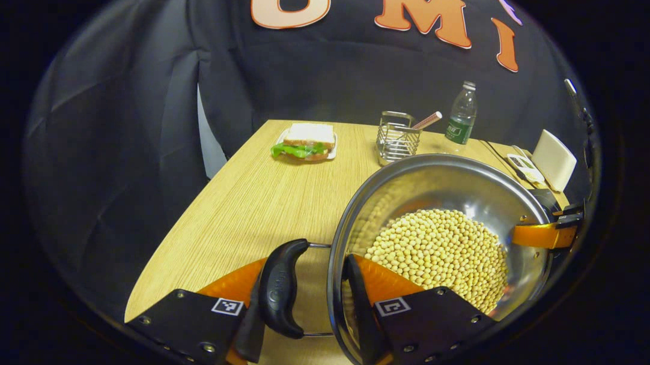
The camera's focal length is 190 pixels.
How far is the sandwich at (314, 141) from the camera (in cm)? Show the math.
Real size ≈ 10.6 cm
Edges: (283, 140), (335, 143)
Apparent size = √((335 - 283)² + (143 - 140)²) = 52 px
Distance = focal length × real size / apparent size = 190 × 10.6 / 52 = 38.7 cm
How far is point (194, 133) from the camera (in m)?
0.653
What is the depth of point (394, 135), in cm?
37.0
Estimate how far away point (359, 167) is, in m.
0.373
